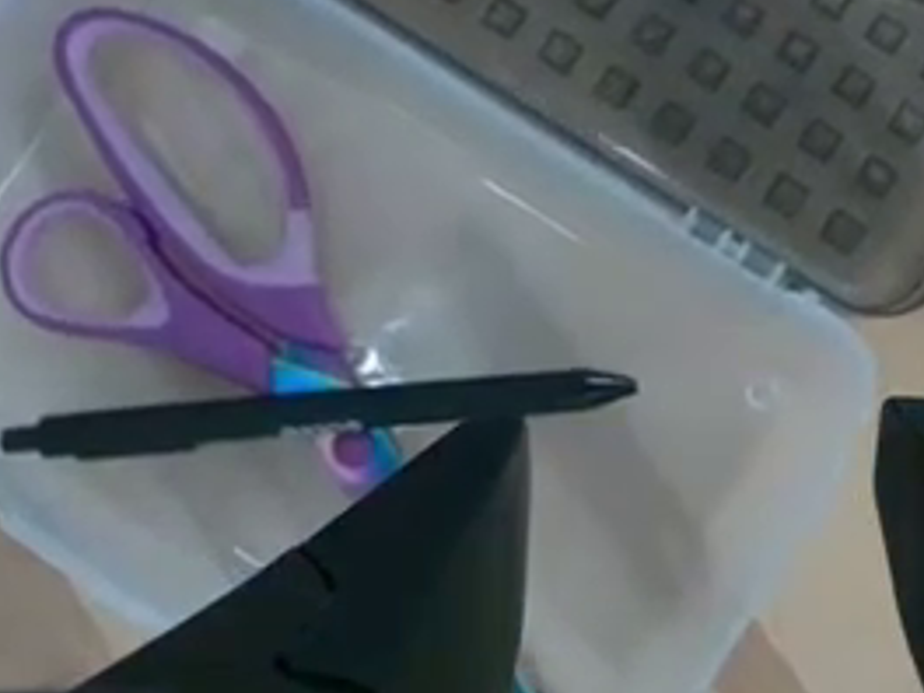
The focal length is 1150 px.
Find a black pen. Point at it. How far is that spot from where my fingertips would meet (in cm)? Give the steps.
Where the fingertips would meet: pixel (733, 466), depth ≈ 10.9 cm
Black pen: pixel (316, 414), depth ≈ 27.1 cm
Forward = object depth - fingertip depth = 27.1 - 10.9 = 16.2 cm
Right of the fingertips ≈ -8.3 cm
Down from the fingertips ≈ 1.5 cm
Distance = √(forward² + right² + down²) = √(16.2² + (-8.3)² + 1.5²) = 18.3 cm
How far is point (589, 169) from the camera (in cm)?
28.0
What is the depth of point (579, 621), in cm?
27.3
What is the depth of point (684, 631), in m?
0.28
